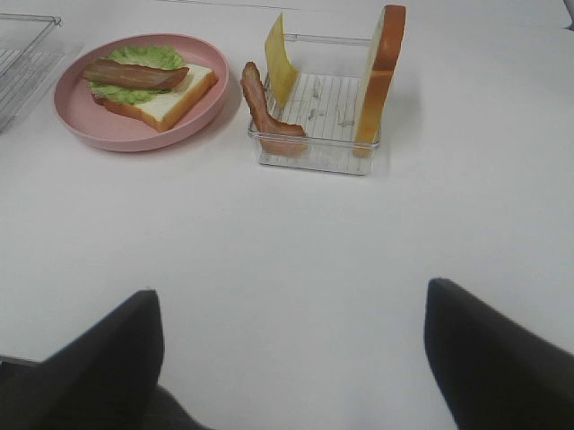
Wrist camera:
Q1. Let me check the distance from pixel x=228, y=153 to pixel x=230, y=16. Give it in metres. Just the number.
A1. 0.291

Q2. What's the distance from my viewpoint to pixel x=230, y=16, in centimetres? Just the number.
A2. 68.0

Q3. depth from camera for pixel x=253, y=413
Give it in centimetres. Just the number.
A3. 32.5

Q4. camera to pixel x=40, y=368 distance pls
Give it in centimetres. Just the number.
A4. 8.1

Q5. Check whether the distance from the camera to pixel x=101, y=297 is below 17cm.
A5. no

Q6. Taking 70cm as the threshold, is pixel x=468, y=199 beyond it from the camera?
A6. no

